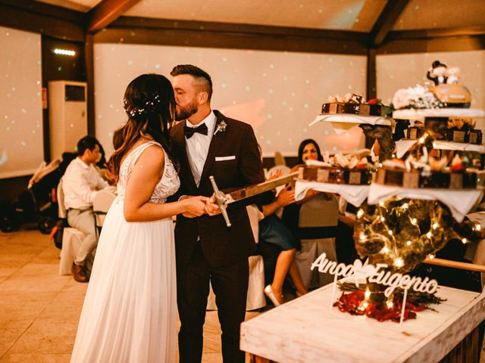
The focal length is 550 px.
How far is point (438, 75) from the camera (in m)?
1.965
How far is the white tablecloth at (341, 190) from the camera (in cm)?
195.6
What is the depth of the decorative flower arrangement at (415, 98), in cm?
191.0
